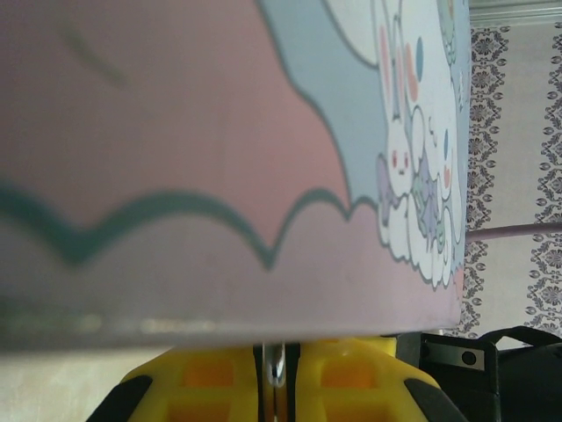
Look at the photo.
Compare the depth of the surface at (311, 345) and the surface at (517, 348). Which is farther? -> The surface at (517, 348)
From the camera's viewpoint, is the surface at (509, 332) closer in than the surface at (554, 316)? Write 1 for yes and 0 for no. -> 1
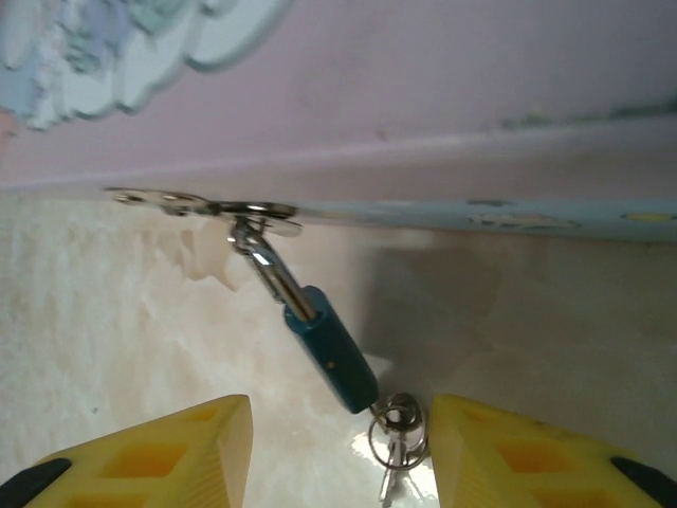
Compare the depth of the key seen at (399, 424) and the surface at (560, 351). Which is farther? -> The key seen at (399, 424)
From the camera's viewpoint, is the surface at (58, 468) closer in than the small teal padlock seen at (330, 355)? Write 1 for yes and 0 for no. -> 1
